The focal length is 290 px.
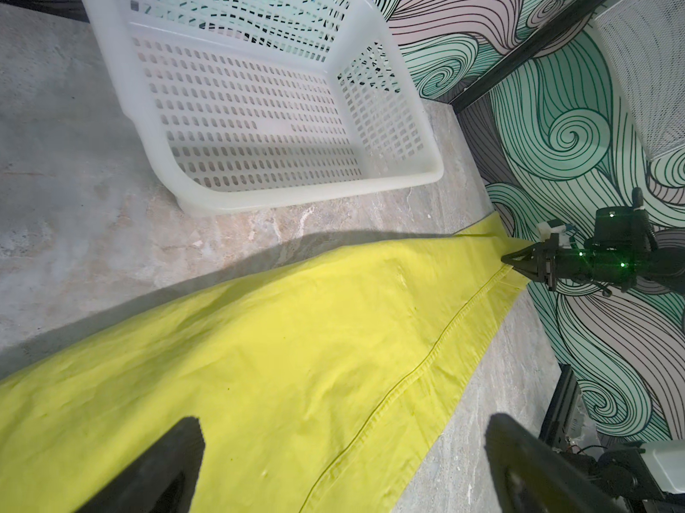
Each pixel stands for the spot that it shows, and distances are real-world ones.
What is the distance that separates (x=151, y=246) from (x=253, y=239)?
9.1 cm

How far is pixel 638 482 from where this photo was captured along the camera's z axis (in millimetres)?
429

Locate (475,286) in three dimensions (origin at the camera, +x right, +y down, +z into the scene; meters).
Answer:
(0.253, 0.054, 0.543)

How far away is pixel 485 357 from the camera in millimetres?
509

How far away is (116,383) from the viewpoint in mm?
206

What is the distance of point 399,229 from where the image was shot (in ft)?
1.522

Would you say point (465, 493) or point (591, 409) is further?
point (591, 409)

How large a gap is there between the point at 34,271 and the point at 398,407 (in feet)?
1.182

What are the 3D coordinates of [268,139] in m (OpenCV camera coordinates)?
(-0.090, -0.133, 0.353)

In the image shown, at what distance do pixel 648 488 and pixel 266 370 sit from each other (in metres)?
0.596

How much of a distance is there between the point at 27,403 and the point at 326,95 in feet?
1.467

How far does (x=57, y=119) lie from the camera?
23.3 cm

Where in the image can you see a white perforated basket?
[294, 195]

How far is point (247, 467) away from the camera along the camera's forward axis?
23.9 centimetres

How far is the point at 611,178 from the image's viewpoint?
64.2 cm

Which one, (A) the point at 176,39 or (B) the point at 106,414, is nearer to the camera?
(B) the point at 106,414

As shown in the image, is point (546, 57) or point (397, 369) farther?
point (546, 57)

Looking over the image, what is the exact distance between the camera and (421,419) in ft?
1.208

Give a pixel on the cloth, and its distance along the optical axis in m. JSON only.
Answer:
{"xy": [294, 355], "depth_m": 0.289}
